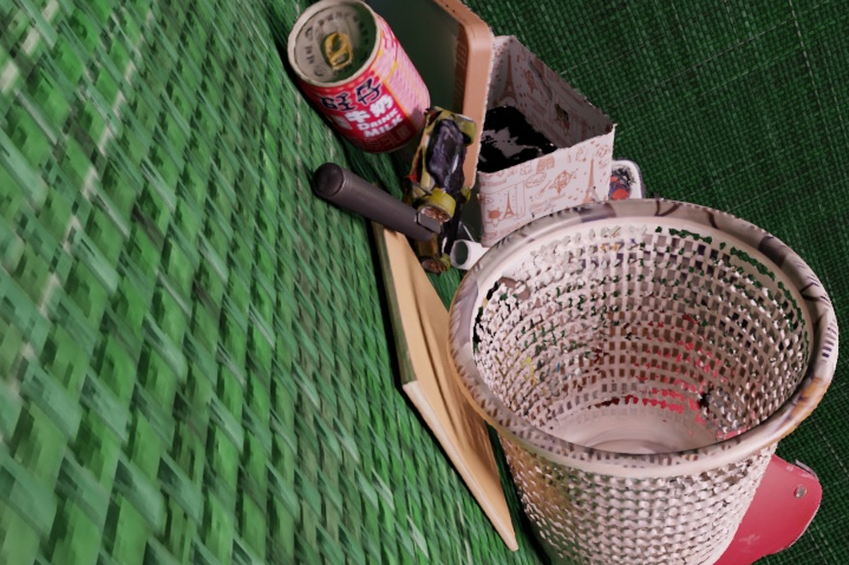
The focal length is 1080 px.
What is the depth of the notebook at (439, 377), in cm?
67.7
